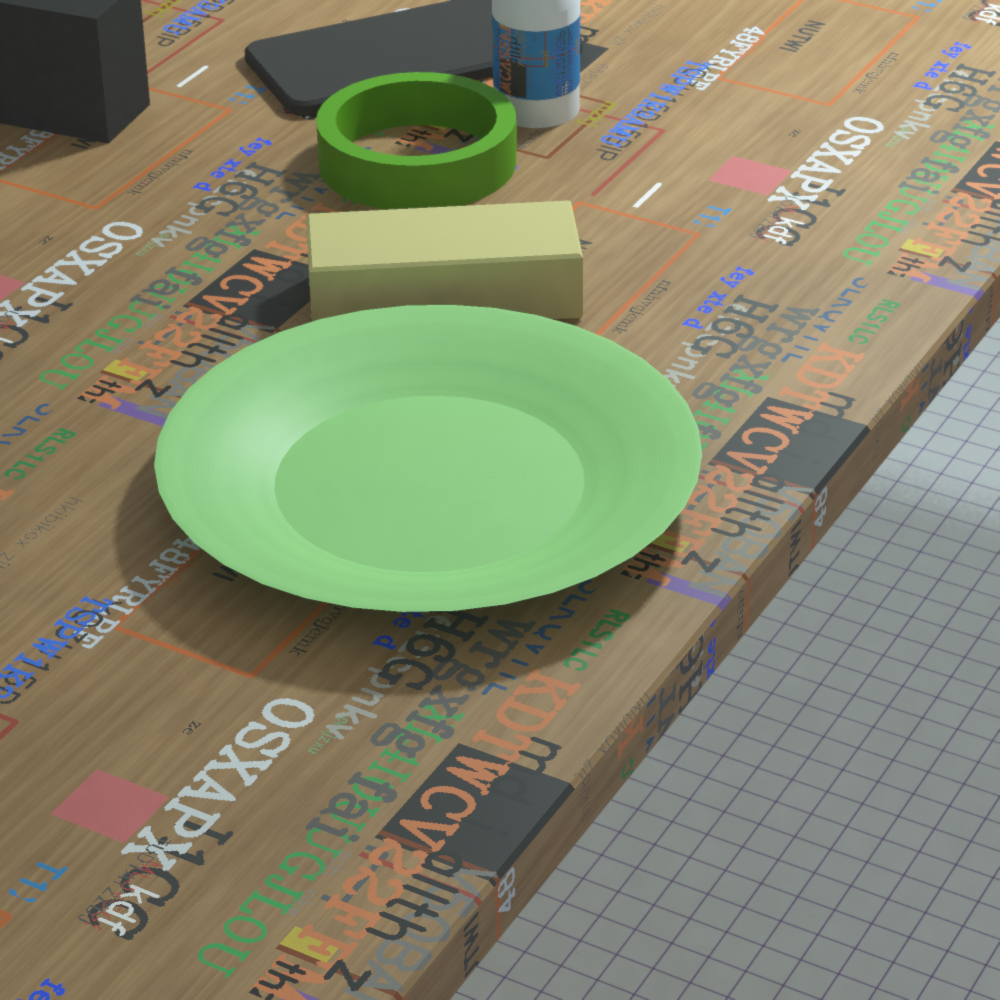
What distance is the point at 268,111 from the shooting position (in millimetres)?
1420

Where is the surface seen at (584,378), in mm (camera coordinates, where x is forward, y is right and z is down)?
(1194, 35, -50)

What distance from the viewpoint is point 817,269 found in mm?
1291

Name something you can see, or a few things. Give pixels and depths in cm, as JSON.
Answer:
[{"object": "phone", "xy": [375, 51], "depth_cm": 145.5}]

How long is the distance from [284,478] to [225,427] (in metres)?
0.035

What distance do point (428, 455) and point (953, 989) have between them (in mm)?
1023

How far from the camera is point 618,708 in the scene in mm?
1040

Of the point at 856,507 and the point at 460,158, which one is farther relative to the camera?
the point at 856,507

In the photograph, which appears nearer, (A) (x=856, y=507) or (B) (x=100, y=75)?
(B) (x=100, y=75)

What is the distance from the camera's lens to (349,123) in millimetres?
1385

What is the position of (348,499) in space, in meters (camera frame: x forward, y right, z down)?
(1.141, -0.060, 0.000)

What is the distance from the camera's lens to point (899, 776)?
7.364ft

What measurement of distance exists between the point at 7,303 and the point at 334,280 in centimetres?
15.1

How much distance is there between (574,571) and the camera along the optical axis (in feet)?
3.536

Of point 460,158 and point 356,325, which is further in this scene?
point 460,158

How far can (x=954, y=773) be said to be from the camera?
224.7 cm

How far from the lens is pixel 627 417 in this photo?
117.1 cm

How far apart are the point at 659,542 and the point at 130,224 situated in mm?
342
